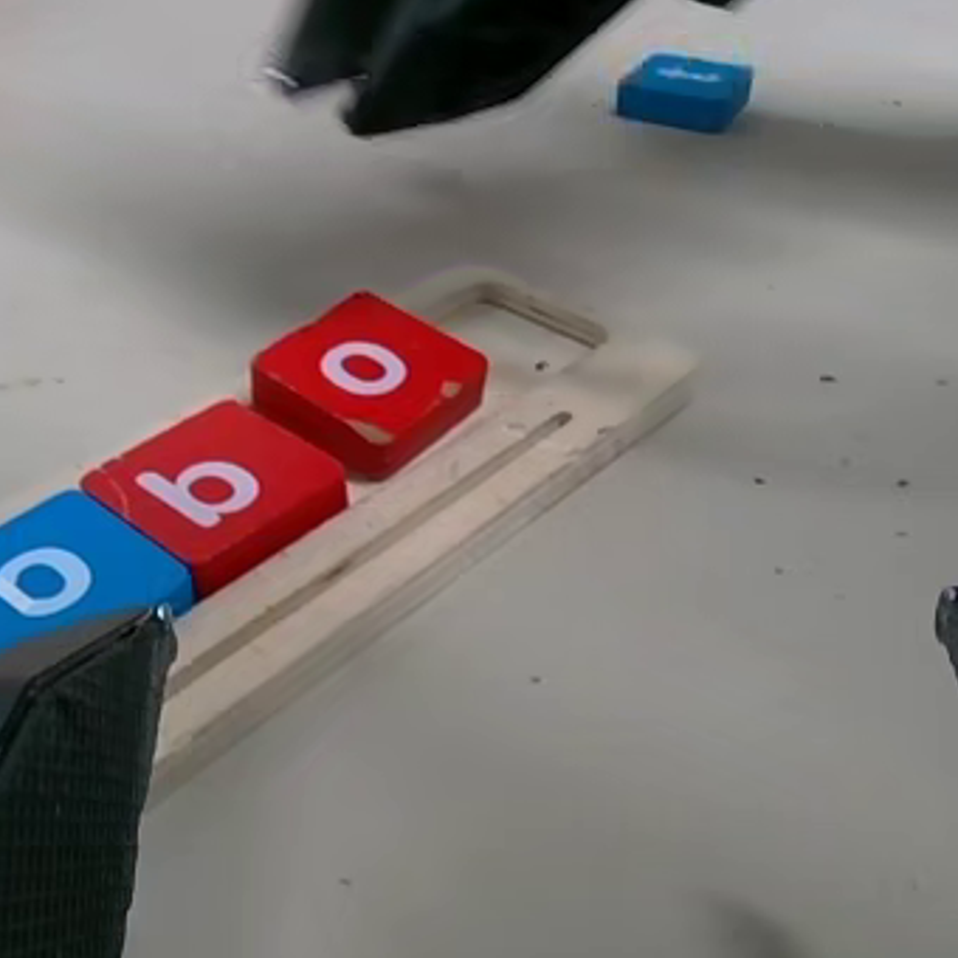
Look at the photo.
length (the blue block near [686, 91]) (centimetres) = 3.7
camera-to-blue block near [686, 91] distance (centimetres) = 30.9
